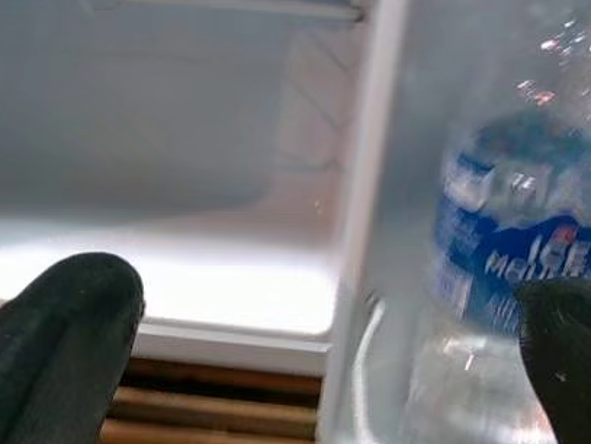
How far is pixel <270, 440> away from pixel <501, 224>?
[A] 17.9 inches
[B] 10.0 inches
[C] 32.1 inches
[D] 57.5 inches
[B]
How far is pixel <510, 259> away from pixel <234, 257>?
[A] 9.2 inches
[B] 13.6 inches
[B]
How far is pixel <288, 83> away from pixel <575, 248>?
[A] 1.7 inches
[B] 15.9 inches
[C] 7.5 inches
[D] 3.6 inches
[B]
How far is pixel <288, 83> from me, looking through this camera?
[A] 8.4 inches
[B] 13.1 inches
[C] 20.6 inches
[C]
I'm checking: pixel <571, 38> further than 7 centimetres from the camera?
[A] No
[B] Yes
[B]
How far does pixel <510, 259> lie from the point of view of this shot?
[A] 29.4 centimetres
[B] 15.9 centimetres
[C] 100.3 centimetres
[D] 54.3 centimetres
[B]
